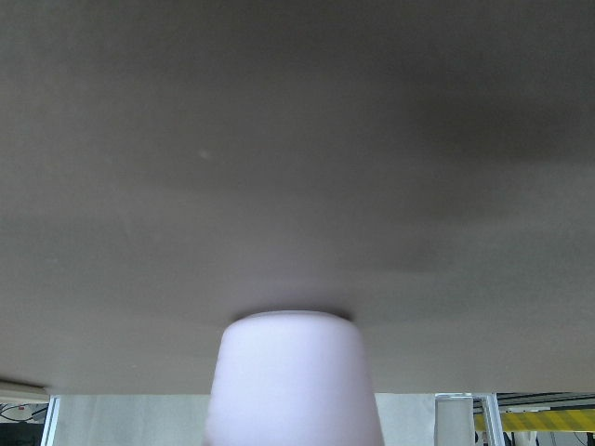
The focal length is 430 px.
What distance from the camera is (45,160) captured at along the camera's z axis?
7.1cm

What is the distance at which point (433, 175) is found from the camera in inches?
3.01

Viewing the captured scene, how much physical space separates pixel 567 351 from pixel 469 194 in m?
0.254

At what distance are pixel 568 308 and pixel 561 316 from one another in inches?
0.64

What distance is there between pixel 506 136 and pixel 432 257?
0.054 m

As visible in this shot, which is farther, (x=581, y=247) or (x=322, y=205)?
(x=581, y=247)

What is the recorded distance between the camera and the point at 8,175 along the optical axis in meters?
0.075

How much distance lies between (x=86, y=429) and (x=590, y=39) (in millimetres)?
1251

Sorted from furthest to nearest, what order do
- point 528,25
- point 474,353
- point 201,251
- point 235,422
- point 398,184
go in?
1. point 474,353
2. point 235,422
3. point 201,251
4. point 398,184
5. point 528,25

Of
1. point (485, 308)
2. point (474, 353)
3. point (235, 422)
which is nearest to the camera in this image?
point (235, 422)

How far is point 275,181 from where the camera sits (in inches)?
3.06

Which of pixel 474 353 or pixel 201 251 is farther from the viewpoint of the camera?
pixel 474 353

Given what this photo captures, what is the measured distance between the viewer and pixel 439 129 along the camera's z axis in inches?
2.54

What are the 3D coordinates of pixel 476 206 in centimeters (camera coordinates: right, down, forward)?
(3.6, -0.4, 8.8)

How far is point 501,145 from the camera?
68mm

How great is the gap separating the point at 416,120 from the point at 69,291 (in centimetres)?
12.3

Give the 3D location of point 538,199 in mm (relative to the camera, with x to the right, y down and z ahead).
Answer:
(48, -5, 86)

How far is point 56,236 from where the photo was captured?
0.099 meters

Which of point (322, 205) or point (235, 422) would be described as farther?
point (235, 422)

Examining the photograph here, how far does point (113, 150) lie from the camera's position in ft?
0.224

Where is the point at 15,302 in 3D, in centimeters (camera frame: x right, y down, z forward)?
(-9.8, 2.7, 15.0)

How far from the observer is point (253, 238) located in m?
0.101
